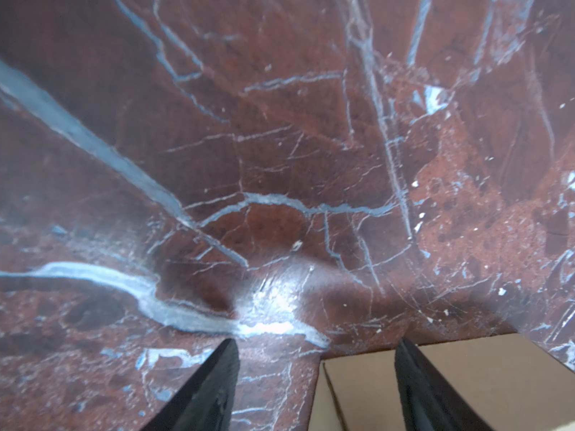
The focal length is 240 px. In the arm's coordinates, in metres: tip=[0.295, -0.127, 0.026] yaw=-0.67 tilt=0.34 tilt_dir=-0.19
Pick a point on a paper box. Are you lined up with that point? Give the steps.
Paper box: pixel (361, 388)
Where the gripper would land: (301, 318)
Offset right in the image ≈ 0.024 m
Offset up in the image ≈ -0.028 m
Image right, in the arm's axes = (cos(yaw), sin(yaw)) = (cos(-0.67), sin(-0.67)) = (0.784, -0.621)
Image up, in the arm's axes = (-sin(yaw), cos(yaw)) = (0.621, 0.784)
Move = offset right * image right + offset up * image up = 0.024 * (0.784, -0.621) + (-0.028) * (0.621, 0.784) = (0.001, -0.037) m
Target = tip + move = (0.295, -0.127) + (0.001, -0.037) = (0.296, -0.164) m
Length of the move = sqrt(0.001^2 + (-0.037)^2) = 0.037 m
Lined up (within 0.02 m)? 0.037 >= 0.02, so no
